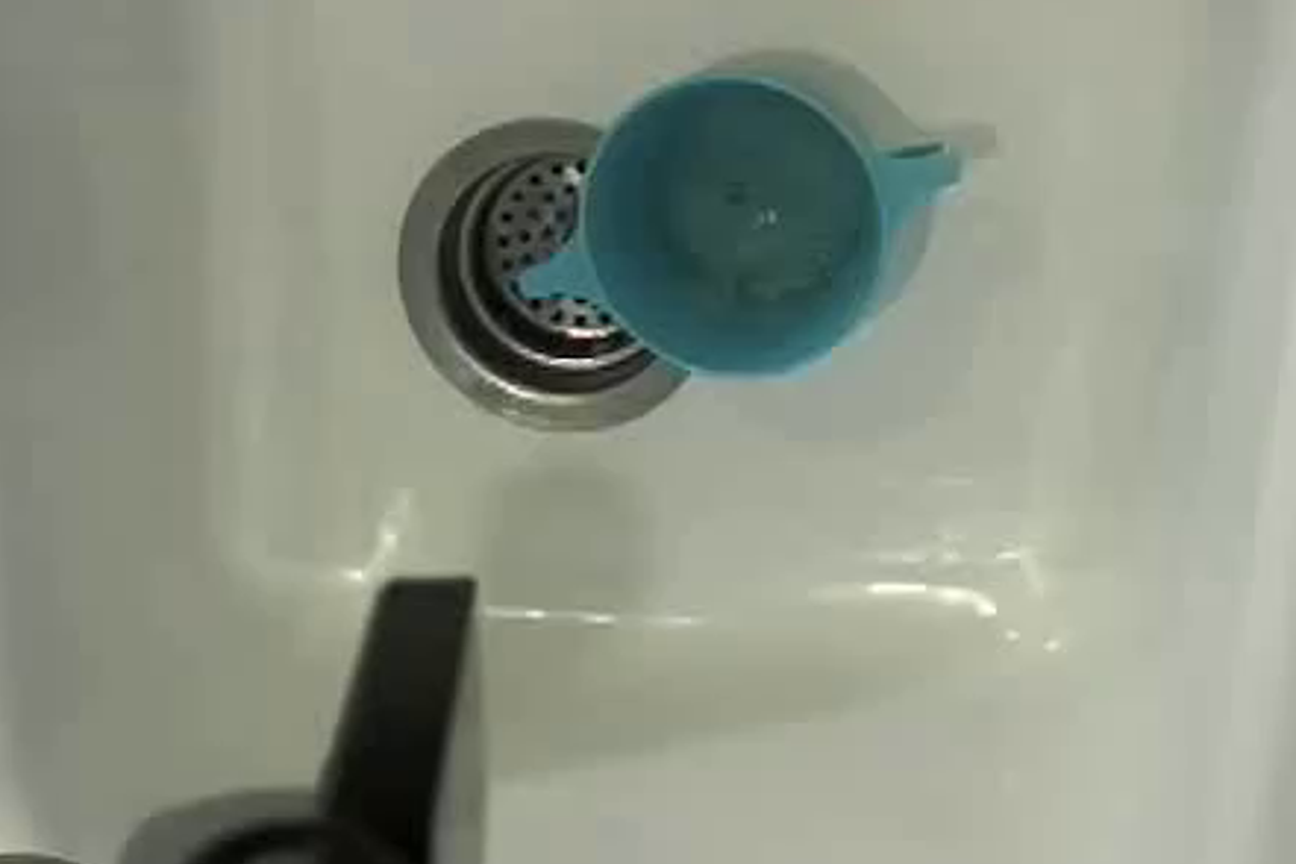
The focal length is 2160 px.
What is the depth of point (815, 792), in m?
0.70
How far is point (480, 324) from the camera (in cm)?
75.3
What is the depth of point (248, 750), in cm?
74.4
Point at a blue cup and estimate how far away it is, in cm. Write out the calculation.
Location: (742, 224)
Endpoints: (600, 132), (894, 297)
Span in the image = √((894 - 600)² + (297 - 132)²) = 337 px
True span ≈ 10.6 cm
Depth = focal length · true span / span in the image = 2160 · 10.6 / 337 = 67.9 cm
